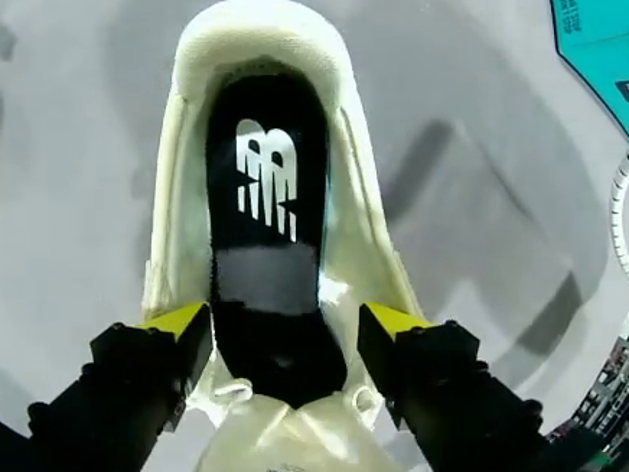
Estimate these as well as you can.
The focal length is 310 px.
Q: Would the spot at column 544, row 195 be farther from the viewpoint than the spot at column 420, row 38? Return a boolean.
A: True
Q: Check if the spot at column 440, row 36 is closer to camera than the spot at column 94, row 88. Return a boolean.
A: False
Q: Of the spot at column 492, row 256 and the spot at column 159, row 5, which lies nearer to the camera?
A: The spot at column 159, row 5
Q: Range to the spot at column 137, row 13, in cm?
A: 13.3 cm
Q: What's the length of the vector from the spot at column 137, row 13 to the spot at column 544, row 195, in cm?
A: 36.8 cm
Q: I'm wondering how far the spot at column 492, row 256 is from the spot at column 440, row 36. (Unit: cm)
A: 18.2 cm
